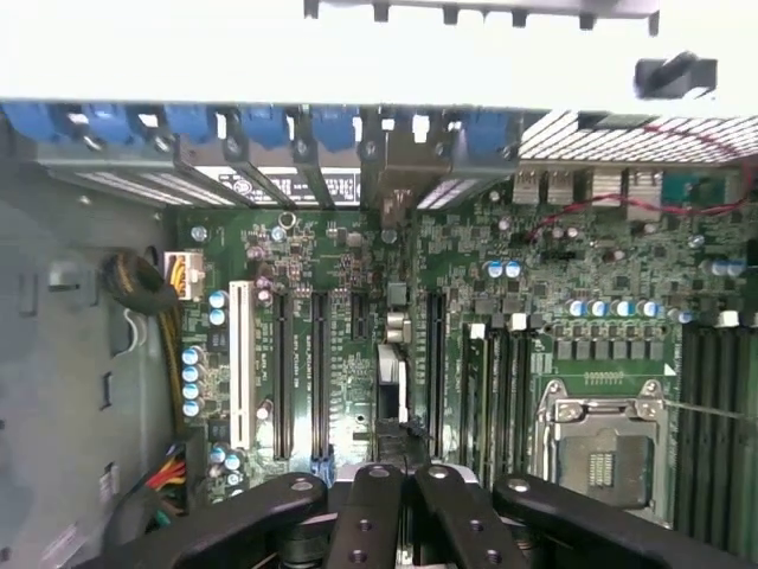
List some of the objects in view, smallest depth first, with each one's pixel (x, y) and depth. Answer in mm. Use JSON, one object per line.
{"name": "blue plastic clip", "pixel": [40, 122], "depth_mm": 123}
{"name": "blue plastic clip", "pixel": [111, 123], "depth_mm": 124}
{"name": "blue plastic clip", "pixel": [198, 123], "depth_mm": 126}
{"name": "blue plastic clip", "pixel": [267, 126], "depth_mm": 126}
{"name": "blue plastic clip", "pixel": [333, 127], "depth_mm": 128}
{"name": "blue plastic clip", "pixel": [486, 130], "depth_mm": 131}
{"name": "white expansion slot", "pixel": [241, 312], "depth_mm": 237}
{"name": "blue capacitor", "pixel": [513, 269], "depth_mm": 242}
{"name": "blue capacitor", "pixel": [495, 269], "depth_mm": 243}
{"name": "black memory slot", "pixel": [282, 376], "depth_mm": 248}
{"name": "black memory slot", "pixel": [359, 301], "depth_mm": 248}
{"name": "black memory slot", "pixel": [436, 302], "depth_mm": 249}
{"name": "black memory slot", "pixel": [320, 347], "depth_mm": 250}
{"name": "green motherboard", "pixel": [515, 340], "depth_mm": 250}
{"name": "black memory slot", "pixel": [502, 372], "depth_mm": 253}
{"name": "black memory slot", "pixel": [522, 420], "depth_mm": 255}
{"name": "black memory slot", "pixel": [708, 355], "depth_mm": 257}
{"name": "black memory slot", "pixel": [725, 384], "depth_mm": 258}
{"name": "black memory slot", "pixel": [686, 465], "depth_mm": 261}

